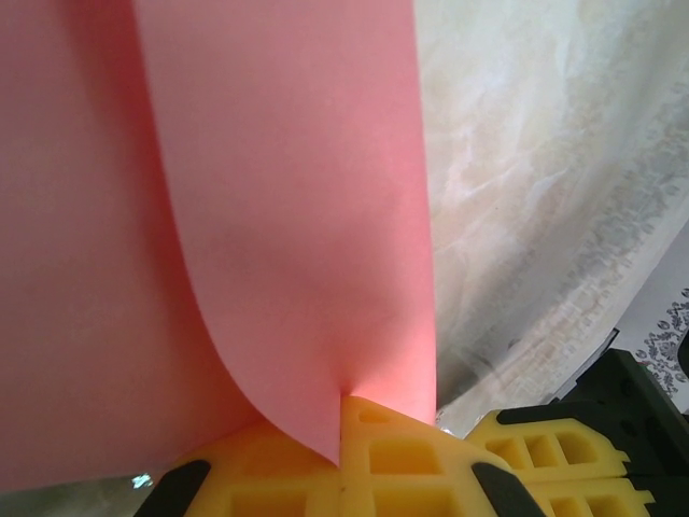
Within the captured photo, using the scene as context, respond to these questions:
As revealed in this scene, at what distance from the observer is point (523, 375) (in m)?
0.28

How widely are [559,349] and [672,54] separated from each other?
23.7 cm

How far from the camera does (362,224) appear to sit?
7.3 cm

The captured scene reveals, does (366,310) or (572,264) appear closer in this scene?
(366,310)

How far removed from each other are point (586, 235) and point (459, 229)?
0.12m

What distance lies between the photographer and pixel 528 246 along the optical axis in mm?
145

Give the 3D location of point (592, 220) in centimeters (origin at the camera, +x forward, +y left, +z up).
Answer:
(18.6, -11.3, 1.9)

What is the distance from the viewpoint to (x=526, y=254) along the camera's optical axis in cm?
14.9

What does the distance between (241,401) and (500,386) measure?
207 mm

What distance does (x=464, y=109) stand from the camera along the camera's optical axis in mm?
79

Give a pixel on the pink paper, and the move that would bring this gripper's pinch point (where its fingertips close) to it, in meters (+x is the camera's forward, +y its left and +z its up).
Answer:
[270, 214], offset (-0.033, 0.010, 0.041)

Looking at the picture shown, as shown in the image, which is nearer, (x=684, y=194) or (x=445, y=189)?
(x=445, y=189)

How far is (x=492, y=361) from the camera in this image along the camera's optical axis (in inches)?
7.78

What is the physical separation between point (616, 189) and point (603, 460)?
0.12 meters

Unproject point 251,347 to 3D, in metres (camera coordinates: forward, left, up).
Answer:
(0.068, 0.014, -0.014)

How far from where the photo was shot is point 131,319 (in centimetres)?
5.7

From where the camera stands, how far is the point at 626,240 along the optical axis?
27.3 centimetres

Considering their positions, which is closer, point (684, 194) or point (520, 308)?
point (520, 308)
